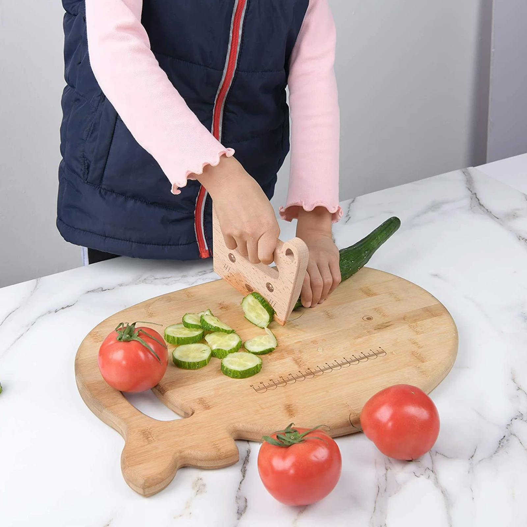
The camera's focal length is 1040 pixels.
How far is the ruffled cuff seen at (199, 170) from where the picture was taken in millimetres?
approx. 1069 millimetres

What width must the gripper clear to close on the red tomato seen at (300, 467) in millimetres?
approx. 71 millimetres

What is the depth value of the bamboo cutting board seen at (288, 378) in millimetres?
approx. 1056 millimetres

Do you think the cucumber seen at (363, 250) or the red tomato seen at (300, 467) is closer to the camera?
the red tomato

Which of these two is the bigger thing: the cucumber slice seen at (241, 365), the ruffled cuff seen at (199, 170)?
the ruffled cuff

